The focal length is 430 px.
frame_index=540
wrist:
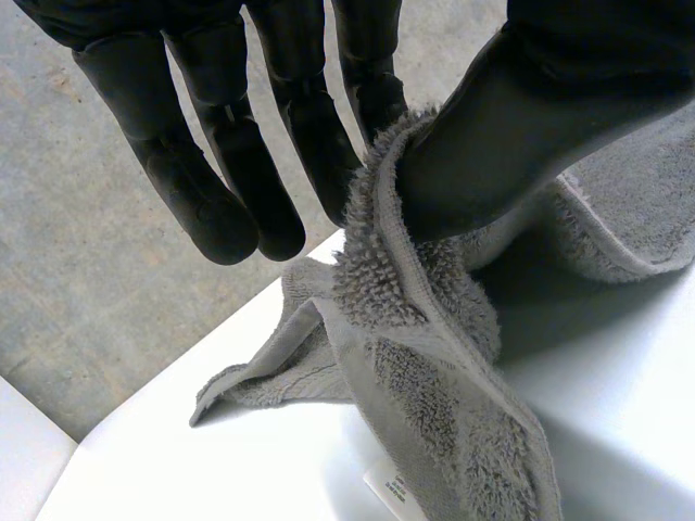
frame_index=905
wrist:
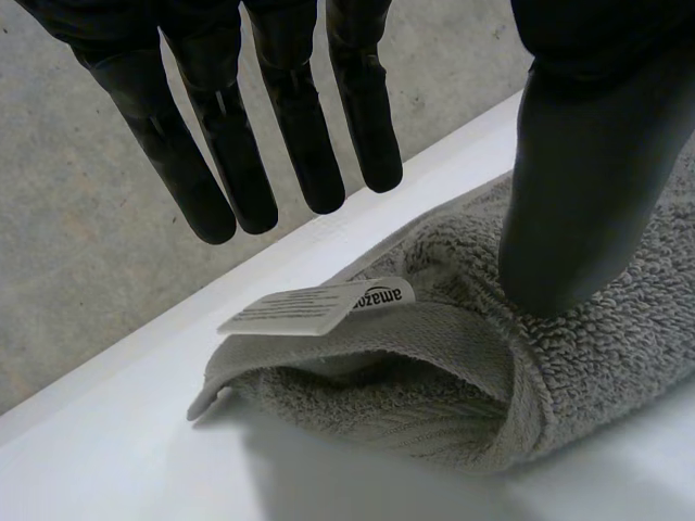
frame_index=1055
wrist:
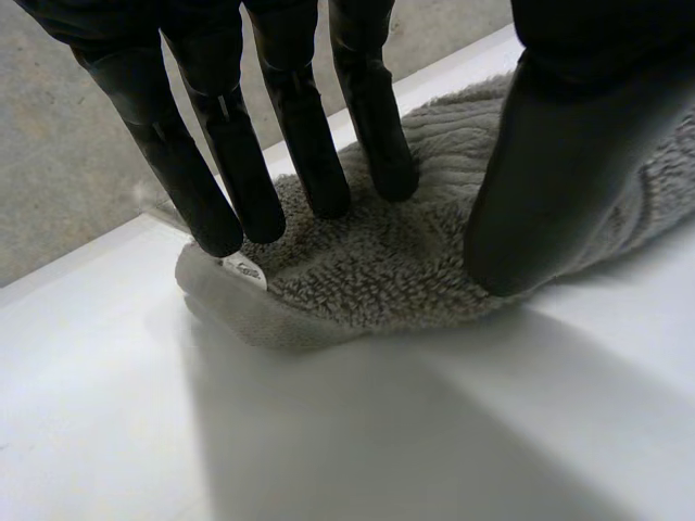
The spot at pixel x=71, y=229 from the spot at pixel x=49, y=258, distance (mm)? About 46 millimeters.
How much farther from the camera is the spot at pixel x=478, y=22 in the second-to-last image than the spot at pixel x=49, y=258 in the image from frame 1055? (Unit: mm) 179 millimeters.
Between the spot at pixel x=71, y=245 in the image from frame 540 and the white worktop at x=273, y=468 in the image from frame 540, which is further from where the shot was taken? The spot at pixel x=71, y=245 in the image from frame 540.
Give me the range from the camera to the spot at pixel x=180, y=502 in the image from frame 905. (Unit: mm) About 196 millimeters.
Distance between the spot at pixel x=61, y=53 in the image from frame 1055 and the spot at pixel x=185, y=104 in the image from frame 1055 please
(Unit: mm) About 142 millimeters.
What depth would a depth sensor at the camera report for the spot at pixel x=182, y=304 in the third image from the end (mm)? About 661 millimeters.
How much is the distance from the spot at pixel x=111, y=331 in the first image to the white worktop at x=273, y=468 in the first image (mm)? About 487 millimeters.
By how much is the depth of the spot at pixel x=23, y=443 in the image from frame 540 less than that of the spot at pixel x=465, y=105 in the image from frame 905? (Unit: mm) 205 millimeters.
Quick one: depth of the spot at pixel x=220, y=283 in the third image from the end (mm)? About 676 millimeters.
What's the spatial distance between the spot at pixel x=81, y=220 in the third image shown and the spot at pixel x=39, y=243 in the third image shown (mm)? About 56 millimeters.
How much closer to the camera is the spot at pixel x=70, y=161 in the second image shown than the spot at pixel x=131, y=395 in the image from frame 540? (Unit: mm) 126 millimeters.
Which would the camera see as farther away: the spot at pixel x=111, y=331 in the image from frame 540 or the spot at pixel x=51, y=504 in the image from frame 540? The spot at pixel x=111, y=331 in the image from frame 540.
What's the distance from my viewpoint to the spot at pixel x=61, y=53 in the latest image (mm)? About 497 millimeters.
